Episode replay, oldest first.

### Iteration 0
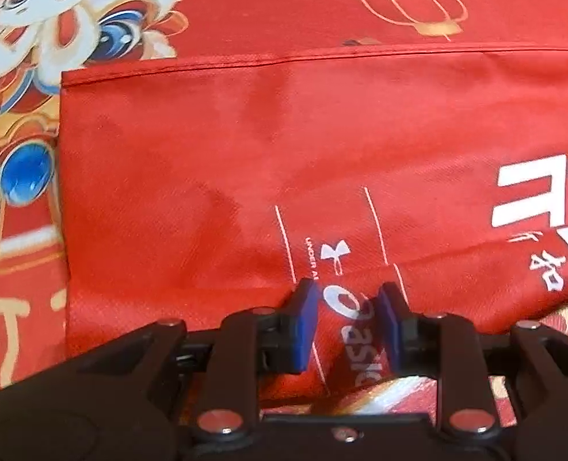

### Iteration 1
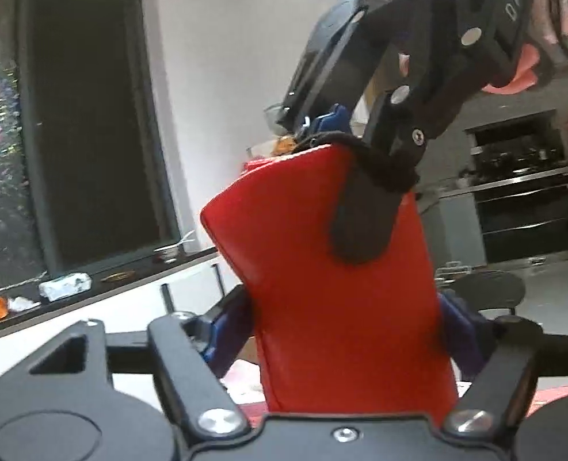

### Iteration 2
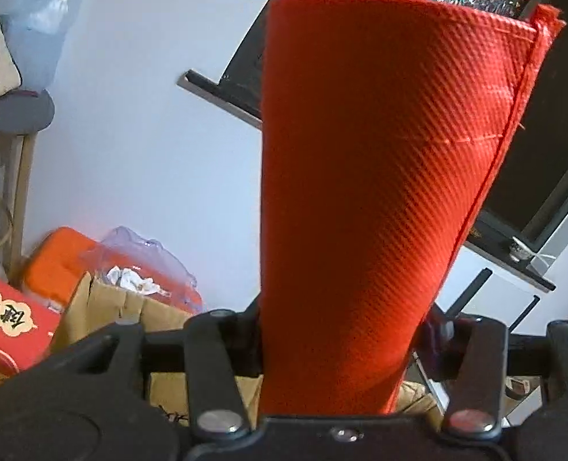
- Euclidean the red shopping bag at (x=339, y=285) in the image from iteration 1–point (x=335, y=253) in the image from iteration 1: 1.0 cm
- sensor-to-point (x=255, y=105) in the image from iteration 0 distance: 19.9 cm
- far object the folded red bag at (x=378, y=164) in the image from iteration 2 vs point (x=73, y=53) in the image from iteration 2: point (x=73, y=53) in the image from iteration 2
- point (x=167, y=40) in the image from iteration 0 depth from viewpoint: 24.1 cm
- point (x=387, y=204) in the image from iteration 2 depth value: 8.1 cm
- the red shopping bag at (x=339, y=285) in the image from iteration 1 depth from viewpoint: 12.5 cm
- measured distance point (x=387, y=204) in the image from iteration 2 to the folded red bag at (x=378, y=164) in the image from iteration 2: 0.8 cm
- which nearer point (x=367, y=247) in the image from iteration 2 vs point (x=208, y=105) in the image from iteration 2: point (x=367, y=247) in the image from iteration 2
